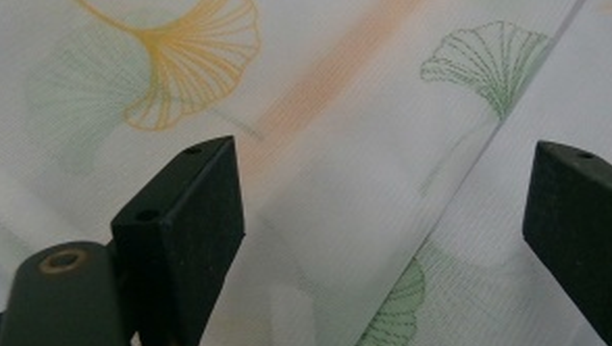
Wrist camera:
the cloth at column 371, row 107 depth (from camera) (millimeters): 126
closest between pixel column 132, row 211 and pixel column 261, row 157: pixel column 132, row 211
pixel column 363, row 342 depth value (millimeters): 104
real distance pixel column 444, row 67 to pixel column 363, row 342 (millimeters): 78
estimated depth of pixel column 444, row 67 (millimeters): 127
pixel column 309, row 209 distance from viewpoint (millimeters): 116
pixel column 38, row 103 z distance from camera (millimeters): 129
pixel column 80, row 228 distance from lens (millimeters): 110
